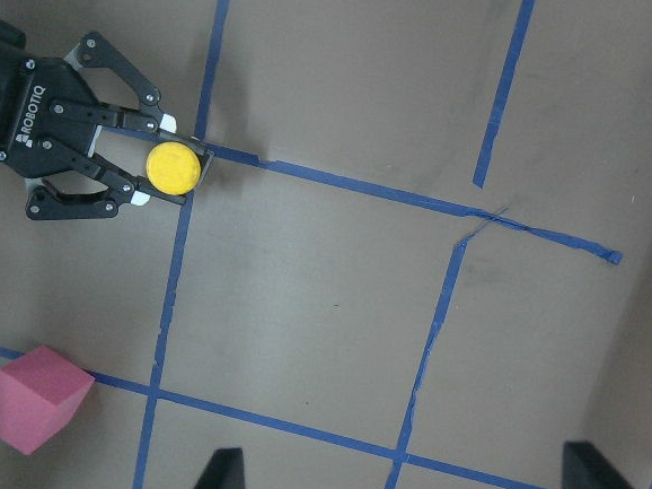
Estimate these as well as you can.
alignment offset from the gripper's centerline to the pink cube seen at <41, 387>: Left by 29.6 centimetres, then down by 7.8 centimetres.
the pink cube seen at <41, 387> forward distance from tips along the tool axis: 28.9 centimetres.
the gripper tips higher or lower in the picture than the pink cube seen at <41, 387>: Lower.
